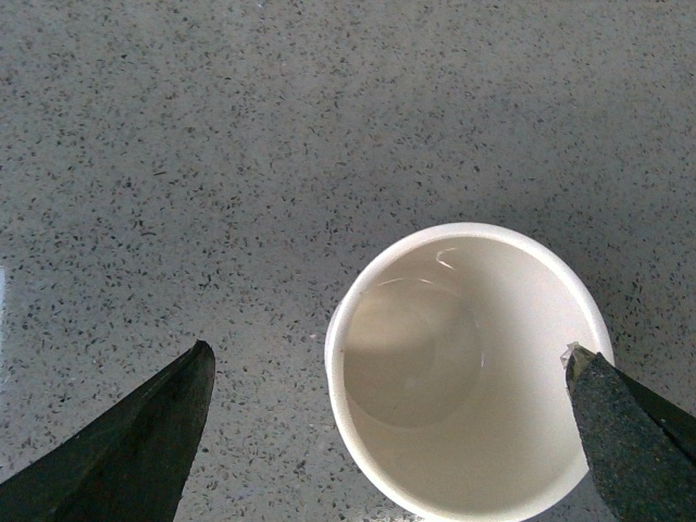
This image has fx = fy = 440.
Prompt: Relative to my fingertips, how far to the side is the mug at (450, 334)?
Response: Roughly 4.3 centimeters to the right for the mug at (450, 334).

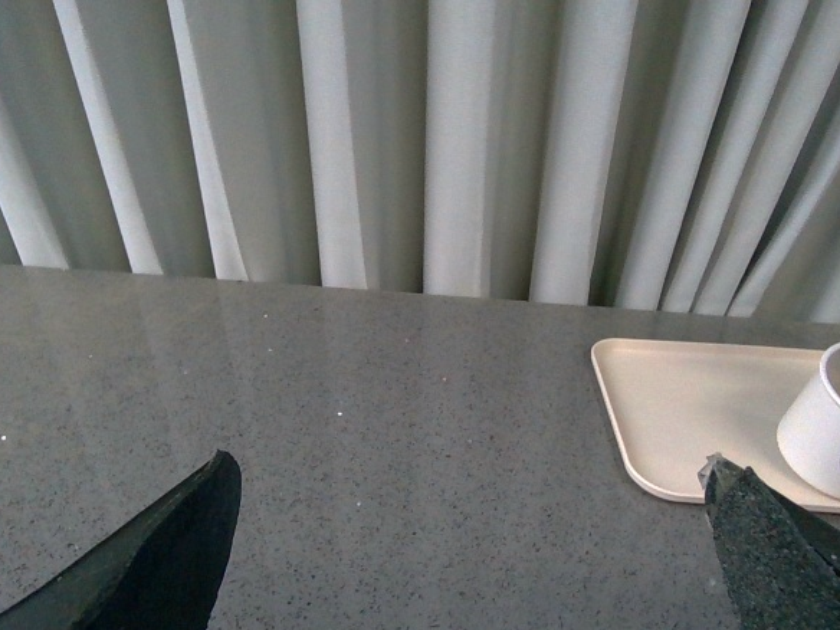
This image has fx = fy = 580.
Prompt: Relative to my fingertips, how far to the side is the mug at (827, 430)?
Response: Roughly 28.1 centimeters to the right for the mug at (827, 430).

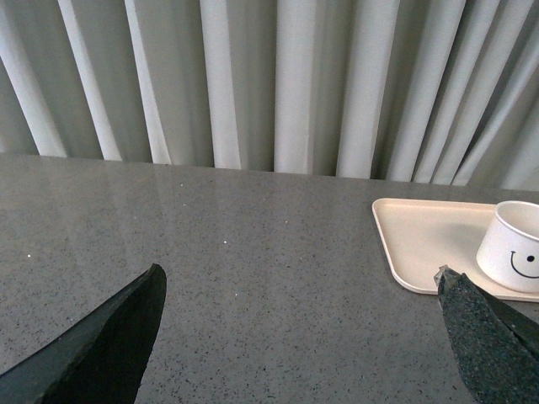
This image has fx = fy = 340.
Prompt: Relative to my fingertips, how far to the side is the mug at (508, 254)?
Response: Roughly 28.1 centimeters to the right for the mug at (508, 254).

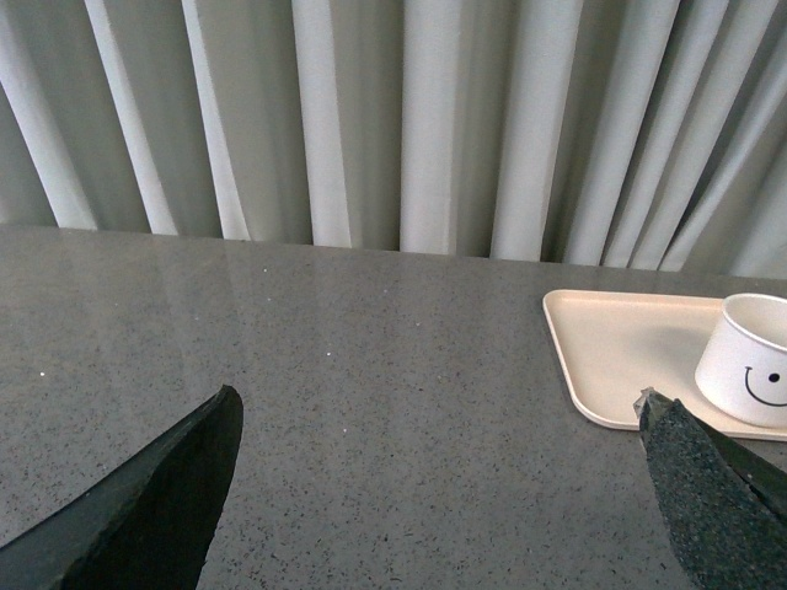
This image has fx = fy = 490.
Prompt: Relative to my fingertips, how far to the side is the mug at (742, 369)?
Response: Roughly 28.1 centimeters to the right for the mug at (742, 369).

